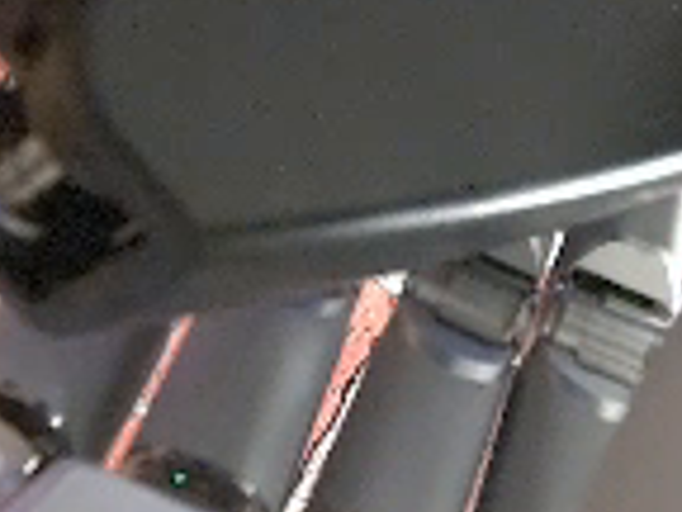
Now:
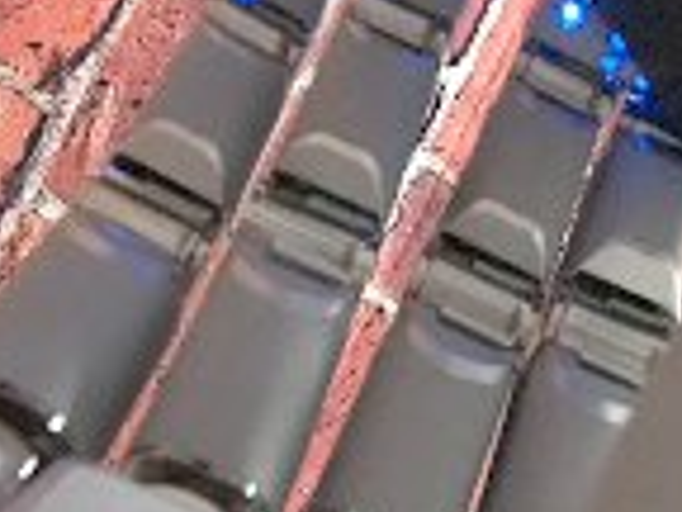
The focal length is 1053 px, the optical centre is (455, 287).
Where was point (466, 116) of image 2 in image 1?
hidden
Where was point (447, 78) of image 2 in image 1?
hidden
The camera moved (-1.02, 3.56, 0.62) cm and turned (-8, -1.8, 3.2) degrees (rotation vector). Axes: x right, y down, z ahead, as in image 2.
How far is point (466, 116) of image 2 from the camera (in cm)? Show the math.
Match in image 1: hidden, so can't triangulate
Depth by eye ≈ 70.8 cm
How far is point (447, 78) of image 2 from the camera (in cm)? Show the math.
Match in image 1: hidden, so can't triangulate
Depth by eye ≈ 69.6 cm
